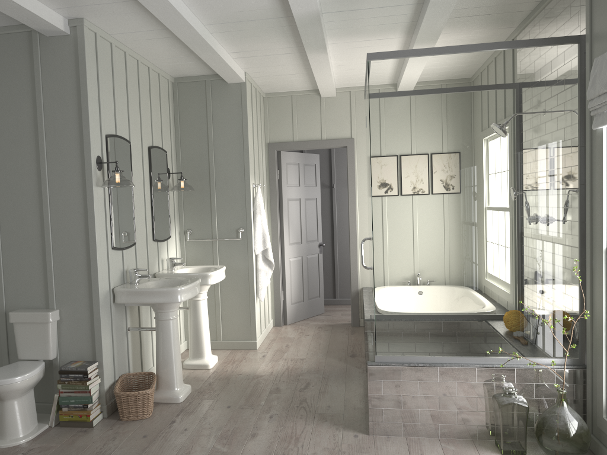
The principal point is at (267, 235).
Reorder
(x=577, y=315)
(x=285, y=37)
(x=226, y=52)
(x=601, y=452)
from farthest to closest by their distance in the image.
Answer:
1. (x=226, y=52)
2. (x=285, y=37)
3. (x=577, y=315)
4. (x=601, y=452)

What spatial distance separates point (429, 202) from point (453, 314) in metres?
0.70

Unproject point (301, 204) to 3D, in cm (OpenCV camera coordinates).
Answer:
(43, -40, 655)

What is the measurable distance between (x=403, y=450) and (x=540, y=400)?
2.83 ft

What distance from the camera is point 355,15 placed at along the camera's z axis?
370cm

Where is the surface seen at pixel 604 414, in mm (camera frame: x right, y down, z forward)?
(1815, 962, 2819)

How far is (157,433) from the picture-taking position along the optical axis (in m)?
3.43

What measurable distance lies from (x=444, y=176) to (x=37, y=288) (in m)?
2.88

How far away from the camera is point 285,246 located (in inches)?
248

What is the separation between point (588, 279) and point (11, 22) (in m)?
4.00

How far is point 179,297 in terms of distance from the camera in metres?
3.78

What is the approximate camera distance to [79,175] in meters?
3.65

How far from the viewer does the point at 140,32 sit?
388cm

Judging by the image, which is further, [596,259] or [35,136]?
[35,136]

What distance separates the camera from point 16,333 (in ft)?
12.1

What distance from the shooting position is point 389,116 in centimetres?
318

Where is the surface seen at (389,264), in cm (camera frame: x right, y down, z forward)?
(76, 18, 324)

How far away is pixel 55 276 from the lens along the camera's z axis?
12.2 ft

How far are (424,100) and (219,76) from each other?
2.62 metres

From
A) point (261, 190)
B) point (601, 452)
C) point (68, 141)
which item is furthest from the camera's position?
point (261, 190)

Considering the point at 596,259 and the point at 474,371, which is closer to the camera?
the point at 596,259

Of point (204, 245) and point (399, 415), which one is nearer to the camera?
point (399, 415)

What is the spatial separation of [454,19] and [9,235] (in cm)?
361
